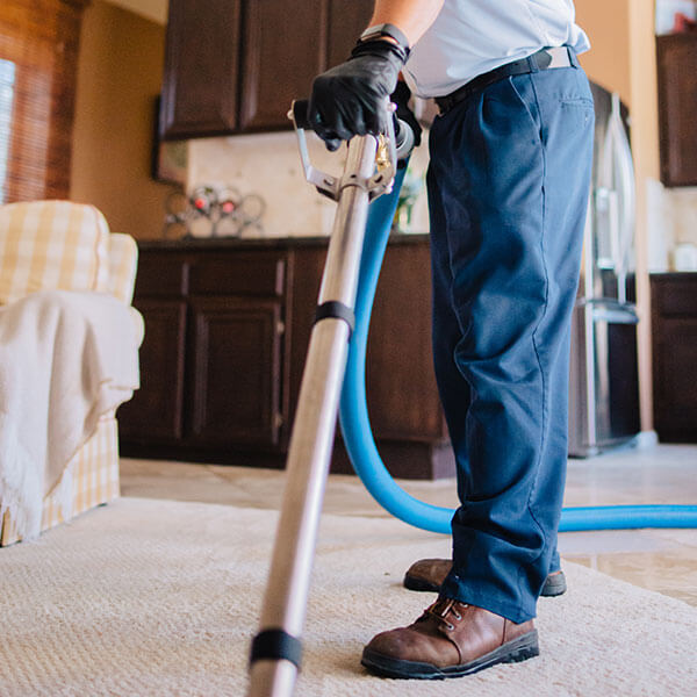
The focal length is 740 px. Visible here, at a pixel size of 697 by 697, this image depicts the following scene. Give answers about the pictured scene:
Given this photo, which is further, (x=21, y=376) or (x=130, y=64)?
(x=130, y=64)

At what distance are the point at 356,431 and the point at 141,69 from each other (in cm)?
541

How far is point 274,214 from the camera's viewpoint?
4055 millimetres

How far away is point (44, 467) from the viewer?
1631mm

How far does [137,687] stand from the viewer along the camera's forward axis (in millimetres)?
864

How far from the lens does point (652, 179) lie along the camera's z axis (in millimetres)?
4586

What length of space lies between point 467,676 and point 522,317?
47cm

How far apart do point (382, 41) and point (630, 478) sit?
239 cm

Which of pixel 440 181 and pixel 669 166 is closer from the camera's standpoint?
pixel 440 181

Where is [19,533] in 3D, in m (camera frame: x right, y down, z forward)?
(-0.72, 0.40, 1.61)

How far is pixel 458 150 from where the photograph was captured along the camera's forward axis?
110 centimetres

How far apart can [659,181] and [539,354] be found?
415cm

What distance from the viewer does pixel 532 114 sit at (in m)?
1.05

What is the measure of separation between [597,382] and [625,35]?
212 centimetres

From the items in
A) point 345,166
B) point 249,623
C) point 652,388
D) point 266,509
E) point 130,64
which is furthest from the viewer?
point 130,64

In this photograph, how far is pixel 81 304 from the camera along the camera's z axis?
5.65 ft

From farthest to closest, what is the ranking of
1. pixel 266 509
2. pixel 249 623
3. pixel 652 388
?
pixel 652 388 > pixel 266 509 > pixel 249 623

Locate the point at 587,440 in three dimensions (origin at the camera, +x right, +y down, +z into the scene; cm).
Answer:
(113, 44, 350)

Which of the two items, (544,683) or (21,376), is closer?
(544,683)

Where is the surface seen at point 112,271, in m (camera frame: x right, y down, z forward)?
(-0.67, -0.22, 2.09)

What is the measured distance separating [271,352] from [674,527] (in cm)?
177

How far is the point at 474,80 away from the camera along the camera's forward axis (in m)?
1.10

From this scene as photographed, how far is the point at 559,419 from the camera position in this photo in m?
1.17
